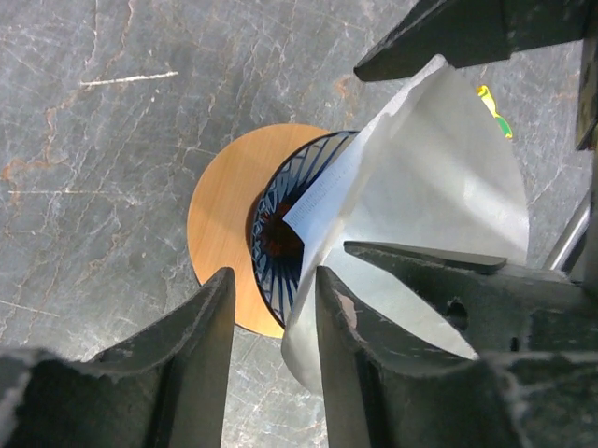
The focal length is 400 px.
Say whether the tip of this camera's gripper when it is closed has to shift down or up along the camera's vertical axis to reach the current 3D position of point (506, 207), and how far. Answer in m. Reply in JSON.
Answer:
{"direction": "up", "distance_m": 0.025}

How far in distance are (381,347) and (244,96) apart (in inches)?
10.75

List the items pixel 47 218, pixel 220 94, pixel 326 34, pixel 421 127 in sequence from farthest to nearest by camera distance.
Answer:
pixel 326 34, pixel 220 94, pixel 47 218, pixel 421 127

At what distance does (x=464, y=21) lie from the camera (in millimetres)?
131

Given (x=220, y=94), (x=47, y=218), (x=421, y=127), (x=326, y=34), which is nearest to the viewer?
(x=421, y=127)

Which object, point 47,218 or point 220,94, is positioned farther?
point 220,94

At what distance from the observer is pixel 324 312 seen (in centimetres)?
11.8

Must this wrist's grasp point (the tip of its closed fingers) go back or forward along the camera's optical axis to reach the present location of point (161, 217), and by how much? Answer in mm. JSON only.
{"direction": "forward", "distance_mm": 144}

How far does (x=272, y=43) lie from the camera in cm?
32.3

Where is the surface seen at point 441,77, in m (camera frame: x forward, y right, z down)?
(0.140, 0.048, -0.050)

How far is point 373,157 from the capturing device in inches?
5.89

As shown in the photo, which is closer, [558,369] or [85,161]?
[558,369]

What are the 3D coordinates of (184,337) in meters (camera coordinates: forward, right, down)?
(0.083, -0.024, 0.024)

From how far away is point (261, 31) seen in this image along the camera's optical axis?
32.1 cm

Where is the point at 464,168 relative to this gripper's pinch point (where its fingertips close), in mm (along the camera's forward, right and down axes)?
(6, 72, -40)

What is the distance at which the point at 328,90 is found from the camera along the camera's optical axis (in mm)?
338

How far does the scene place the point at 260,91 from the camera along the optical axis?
31.9 cm

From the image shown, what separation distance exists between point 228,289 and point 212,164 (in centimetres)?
10.4

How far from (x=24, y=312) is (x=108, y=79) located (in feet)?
0.56

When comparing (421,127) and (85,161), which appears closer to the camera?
(421,127)

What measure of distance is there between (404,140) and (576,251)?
1.191ft

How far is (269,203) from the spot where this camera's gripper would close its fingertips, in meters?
0.03

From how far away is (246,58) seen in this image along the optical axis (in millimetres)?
316

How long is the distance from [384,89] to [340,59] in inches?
1.83

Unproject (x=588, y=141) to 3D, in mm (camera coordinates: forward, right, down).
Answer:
(126, 87, -25)

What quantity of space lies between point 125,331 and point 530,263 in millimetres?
370

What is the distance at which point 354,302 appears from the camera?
0.11 meters
